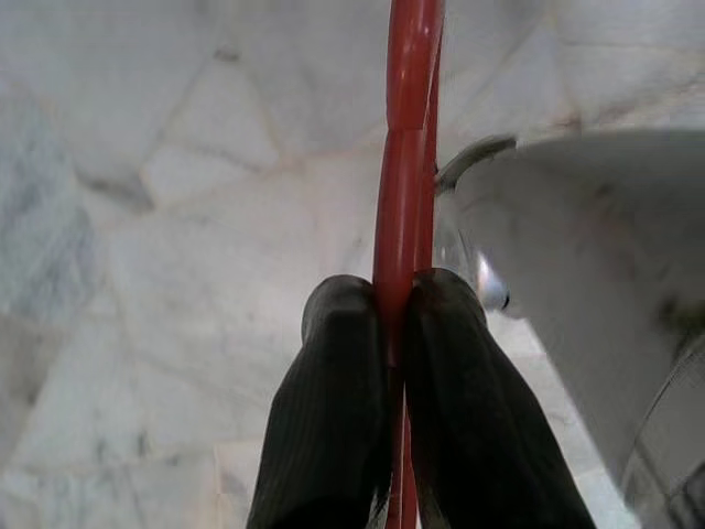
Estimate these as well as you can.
Q1. What's the range from the camera to pixel (486,58) in centimetres? Reply in plain English.
A1. Approximately 56.9 centimeters.

Q2. Find the distance between pixel (441,378) and the camera. Use centimetres. Reply in plain English.
A2. It's about 6.4 centimeters away.

Q3. how far away is pixel (33,213) from the camera in this shot
Use centimetres. Reply in plain English.
A3. Somewhere near 65.8 centimeters.

Q4. the depth at pixel (595,65) in centimetres? Reply in plain English.
A4. 56.3 centimeters or so.

